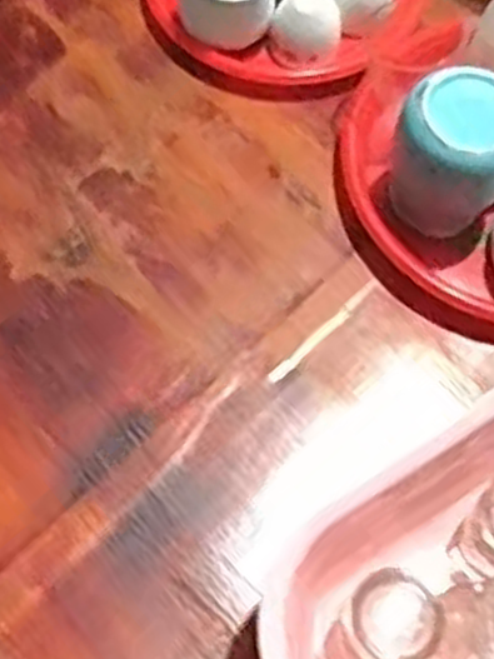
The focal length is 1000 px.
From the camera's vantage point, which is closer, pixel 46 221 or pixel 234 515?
pixel 234 515

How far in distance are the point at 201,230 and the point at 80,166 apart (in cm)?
10.6

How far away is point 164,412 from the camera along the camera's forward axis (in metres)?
0.667

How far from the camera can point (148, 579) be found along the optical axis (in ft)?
2.075

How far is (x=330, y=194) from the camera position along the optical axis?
2.378 ft

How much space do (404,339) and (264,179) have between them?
0.510 feet

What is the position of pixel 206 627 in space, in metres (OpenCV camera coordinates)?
(-0.025, 0.176, 0.623)

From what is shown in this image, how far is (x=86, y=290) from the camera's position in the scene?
703 millimetres

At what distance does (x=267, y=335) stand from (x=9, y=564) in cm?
22.0

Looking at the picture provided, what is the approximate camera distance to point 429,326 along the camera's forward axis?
69.0 centimetres

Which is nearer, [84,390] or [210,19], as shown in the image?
[84,390]

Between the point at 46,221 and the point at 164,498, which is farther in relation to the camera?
the point at 46,221

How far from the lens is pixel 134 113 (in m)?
0.750

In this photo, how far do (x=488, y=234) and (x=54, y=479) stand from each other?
34.6 cm

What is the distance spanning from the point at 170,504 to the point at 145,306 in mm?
138

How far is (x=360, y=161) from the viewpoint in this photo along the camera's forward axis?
0.733 metres

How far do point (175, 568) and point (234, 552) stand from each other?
0.123 ft

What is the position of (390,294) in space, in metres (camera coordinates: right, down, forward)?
(0.099, -0.025, 0.699)

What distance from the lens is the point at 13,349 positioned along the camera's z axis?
68.3 cm

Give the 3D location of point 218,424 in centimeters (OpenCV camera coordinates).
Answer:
(-1.9, 6.1, 66.3)

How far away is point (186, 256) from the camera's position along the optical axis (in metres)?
0.711
